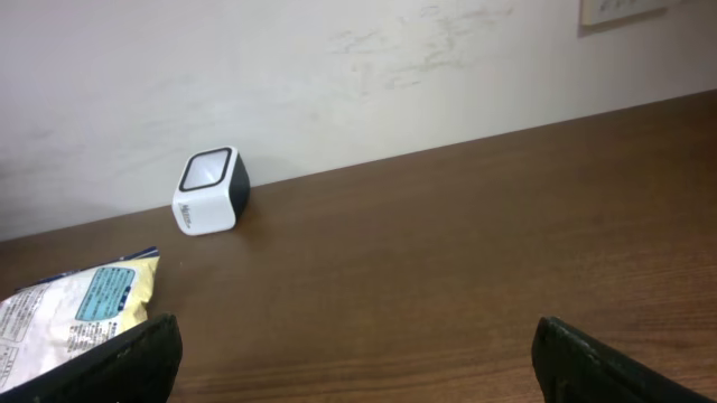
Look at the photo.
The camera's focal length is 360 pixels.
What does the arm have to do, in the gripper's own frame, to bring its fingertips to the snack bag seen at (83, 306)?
The hand-frame displacement from the fingertips to the snack bag seen at (83, 306) is 9.9 inches left, 6.1 inches down and 7.4 inches forward.
